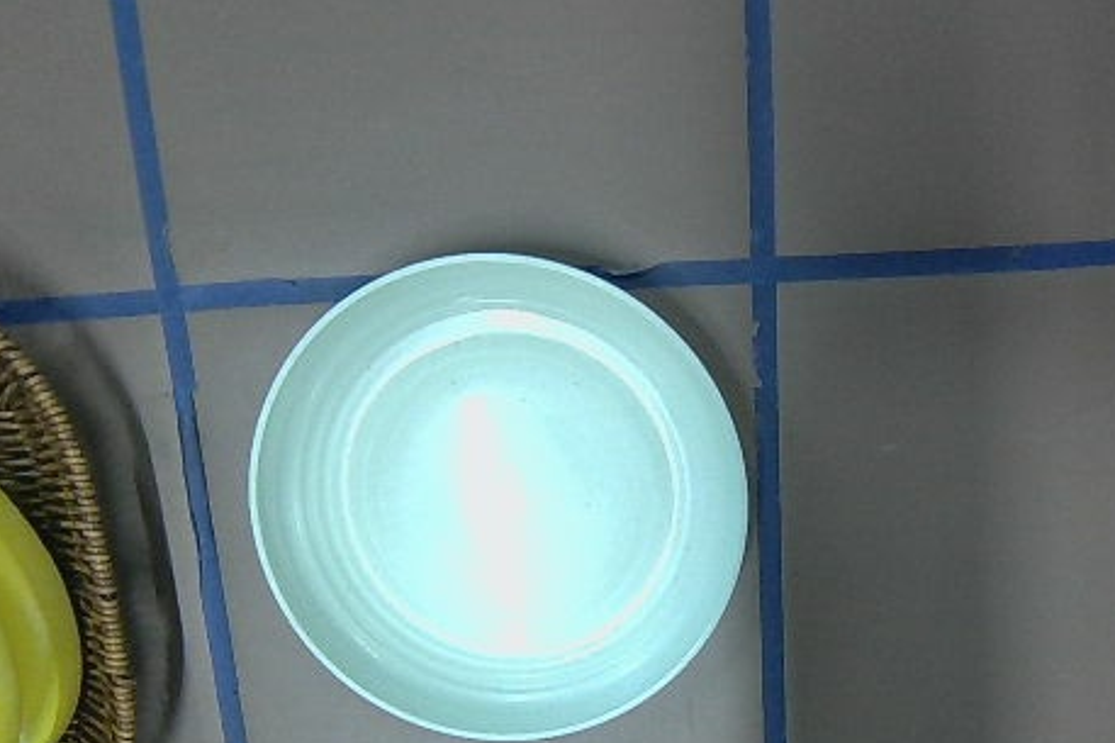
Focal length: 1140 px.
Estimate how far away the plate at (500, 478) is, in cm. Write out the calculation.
Physical size ≈ 19.7 cm
Edge pixels: (249, 495), (746, 495)
Size in pixels = 746 - 249 = 497 px
Distance = focal length * physical size / size in pixels = 1140 * 19.7 / 497 = 45.2 cm
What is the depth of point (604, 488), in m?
0.467
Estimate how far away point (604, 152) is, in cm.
43.9
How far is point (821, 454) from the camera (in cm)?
47.0
